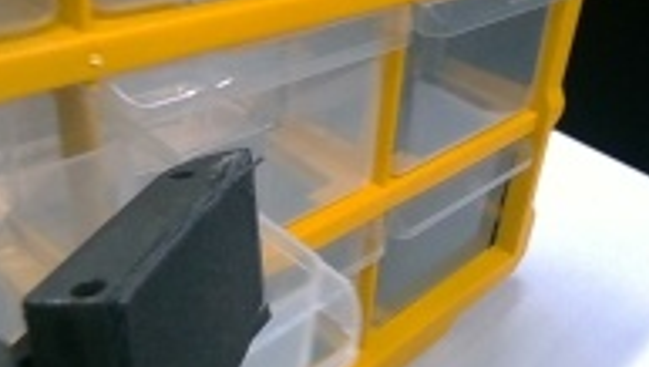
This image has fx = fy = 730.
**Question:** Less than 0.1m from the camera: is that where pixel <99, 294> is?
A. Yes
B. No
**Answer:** A

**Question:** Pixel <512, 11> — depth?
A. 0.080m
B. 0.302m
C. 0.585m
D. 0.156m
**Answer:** B

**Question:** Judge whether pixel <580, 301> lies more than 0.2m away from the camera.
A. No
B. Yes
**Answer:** B

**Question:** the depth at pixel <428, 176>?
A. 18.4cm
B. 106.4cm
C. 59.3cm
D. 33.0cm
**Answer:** D

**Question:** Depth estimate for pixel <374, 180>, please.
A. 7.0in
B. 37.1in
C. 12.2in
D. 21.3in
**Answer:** C

